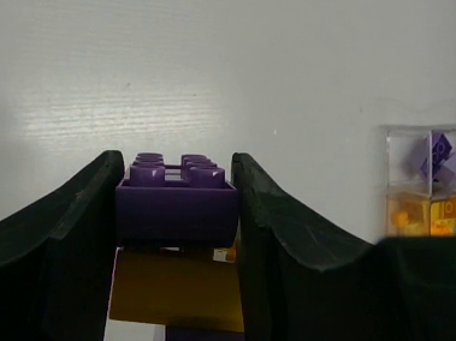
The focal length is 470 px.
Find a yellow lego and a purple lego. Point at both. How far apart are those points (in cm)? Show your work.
Yellow lego: at (176, 289), depth ≈ 12.0 cm
Purple lego: at (176, 202), depth ≈ 11.9 cm
Gap in the image plane ≈ 2.3 cm
Depth gap = 12.0 − 11.9 = 0.1 cm
Straight-line distance = √(gap in the image plane² + depth gap²) = √(2.3² + 0.1²) = 2.3 cm
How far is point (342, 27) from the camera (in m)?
0.548
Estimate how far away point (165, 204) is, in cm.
11.9
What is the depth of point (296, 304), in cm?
5.0
